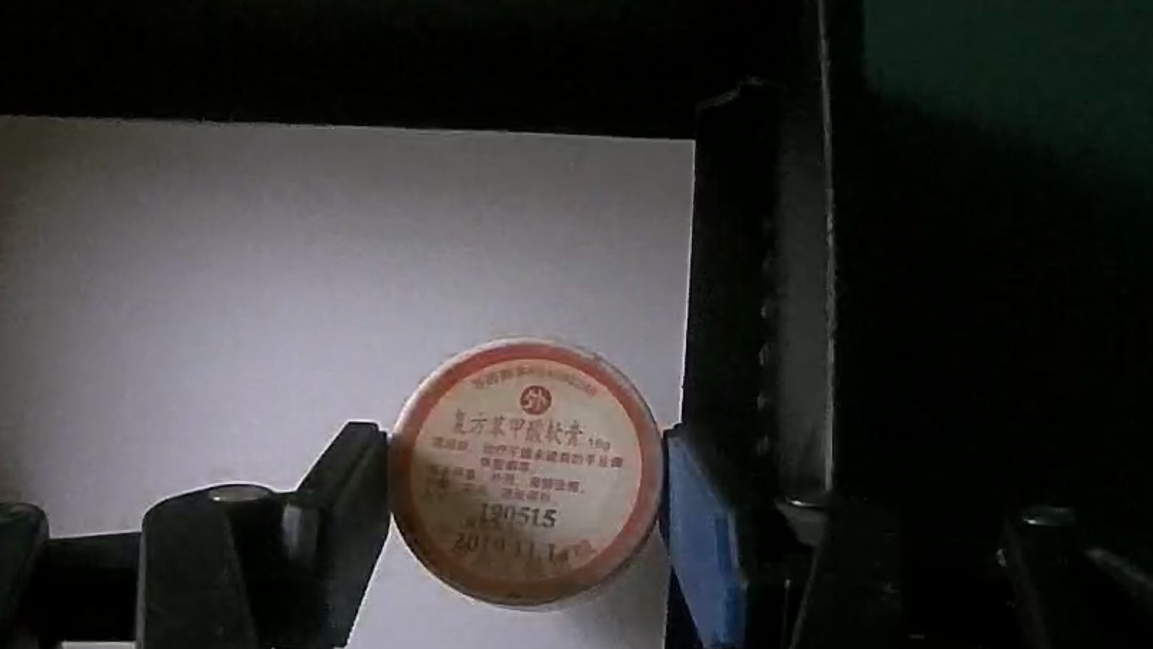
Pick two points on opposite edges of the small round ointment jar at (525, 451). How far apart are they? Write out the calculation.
True size ≈ 3.5 cm
Edges: (525, 341), (525, 608)
Apparent size = 608 - 341 = 267 px
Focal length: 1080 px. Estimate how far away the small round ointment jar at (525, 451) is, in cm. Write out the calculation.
Depth = focal length × true size / apparent size = 1080 × 3.5 / 267 = 14.2 cm
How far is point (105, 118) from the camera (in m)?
0.22
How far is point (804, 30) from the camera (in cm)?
15.8
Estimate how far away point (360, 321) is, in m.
0.20
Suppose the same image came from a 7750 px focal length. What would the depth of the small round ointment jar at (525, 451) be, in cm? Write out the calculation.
Depth = focal length × true size / apparent size = 7750 × 3.5 / 267 = 101.6 cm
